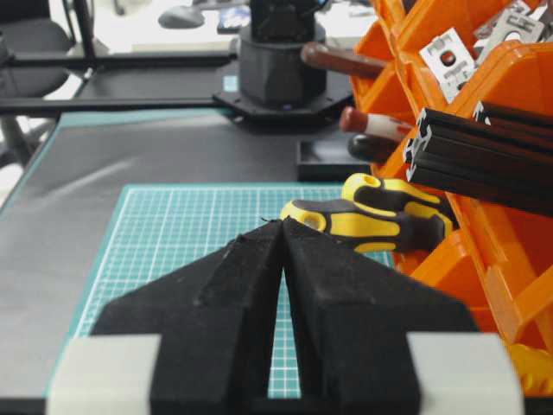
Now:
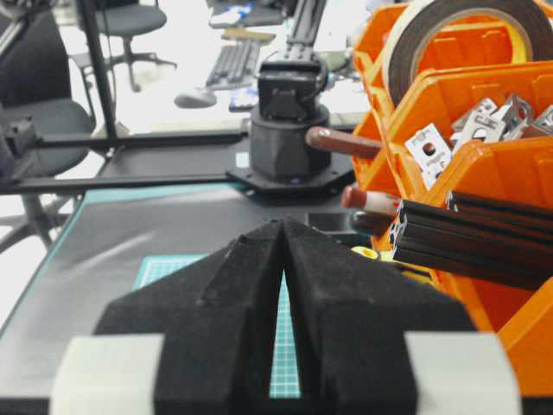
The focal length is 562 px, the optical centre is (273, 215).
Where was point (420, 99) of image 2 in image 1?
[439, 0]
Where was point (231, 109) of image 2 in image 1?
[219, 30]
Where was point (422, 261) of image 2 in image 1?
[444, 184]
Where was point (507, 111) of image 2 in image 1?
[543, 13]
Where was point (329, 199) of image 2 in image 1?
[323, 127]
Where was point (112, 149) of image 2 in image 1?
[90, 69]
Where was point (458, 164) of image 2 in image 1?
[490, 69]
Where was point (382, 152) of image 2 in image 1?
[387, 69]
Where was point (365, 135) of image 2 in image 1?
[366, 53]
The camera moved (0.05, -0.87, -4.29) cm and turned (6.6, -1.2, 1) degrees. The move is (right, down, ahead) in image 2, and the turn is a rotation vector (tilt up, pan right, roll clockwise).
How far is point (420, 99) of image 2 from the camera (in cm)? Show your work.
Same point in image 1: (439, 0)
Lens distortion: small
Without the rotation = (439, 0) rotated by (-6.6, 1.2, -1) degrees = (442, 67)
Shift in y = 67 − 99 = -32 px
Pixels from centre = 67 − 215 = -148 px
Depth = (focal length × move down − pixels from centre × move ahead) / shift = (562 × (-0.87) − (-148) × (-4.29)) / (-32) = (-488.94 − 634.92) / (-32) = -1123.86 / (-32) = 35.1 cm
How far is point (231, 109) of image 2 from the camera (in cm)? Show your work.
Same point in image 1: (219, 30)
Lens distortion: small
Without the rotation = (219, 30) rotated by (-6.6, 1.2, -1) degrees = (230, 101)
Shift in y = 101 − 109 = -8 px, too small to triangulate
Depth by eye ≈ 115.9 cm
